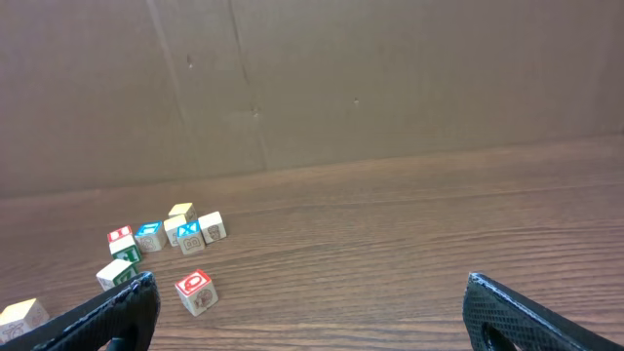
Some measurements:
If something struck the red-lettered block seen at <196, 287> on its right as seen in the photo, would the red-lettered block seen at <196, 287> move toward the middle or the edge of the frame?
[a] the edge
[b] the middle
[a] the edge
If this photo were printed mirror-reversed across a two-page spread, which page would the red-lettered block seen at <196, 287> be on, right or left?
[a] right
[b] left
[a] right
Drag the pale shell block seen at <211, 222> horizontally toward the nearest side edge of the frame. Which of its sides is at the back, right or left?
[a] left
[b] right
[b] right
